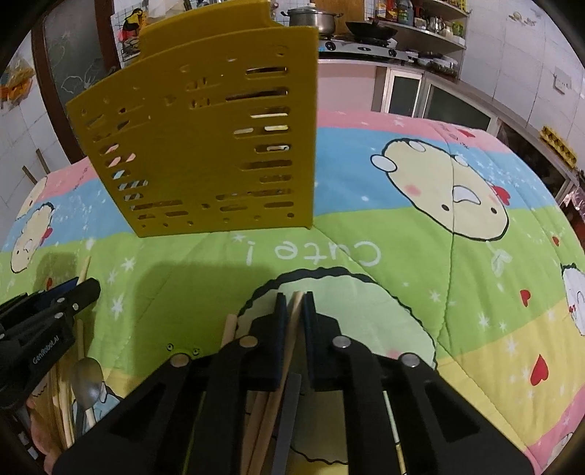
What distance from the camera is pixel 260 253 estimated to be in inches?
5.72

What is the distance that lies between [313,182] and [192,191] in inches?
3.04

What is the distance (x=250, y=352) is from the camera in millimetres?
75

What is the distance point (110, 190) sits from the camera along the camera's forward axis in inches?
4.75

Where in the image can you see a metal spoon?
(87, 380)

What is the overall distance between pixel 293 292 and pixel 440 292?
0.094 m

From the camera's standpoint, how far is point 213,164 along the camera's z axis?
11.8 centimetres

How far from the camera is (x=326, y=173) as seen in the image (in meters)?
0.190

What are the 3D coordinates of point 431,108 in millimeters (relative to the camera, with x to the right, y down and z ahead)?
(866, -822, 1038)

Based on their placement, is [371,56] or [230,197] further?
[371,56]

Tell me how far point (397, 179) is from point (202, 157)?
0.159 metres

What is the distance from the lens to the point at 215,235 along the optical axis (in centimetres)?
15.7

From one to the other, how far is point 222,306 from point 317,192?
11.3cm

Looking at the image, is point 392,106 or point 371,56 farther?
point 392,106

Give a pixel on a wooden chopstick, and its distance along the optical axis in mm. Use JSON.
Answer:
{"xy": [295, 305], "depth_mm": 119}

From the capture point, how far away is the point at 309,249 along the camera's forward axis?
0.147 meters

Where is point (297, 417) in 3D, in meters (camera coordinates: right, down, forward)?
(0.002, 0.087, 0.085)

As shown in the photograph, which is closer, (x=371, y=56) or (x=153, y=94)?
(x=153, y=94)

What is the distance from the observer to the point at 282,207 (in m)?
0.148
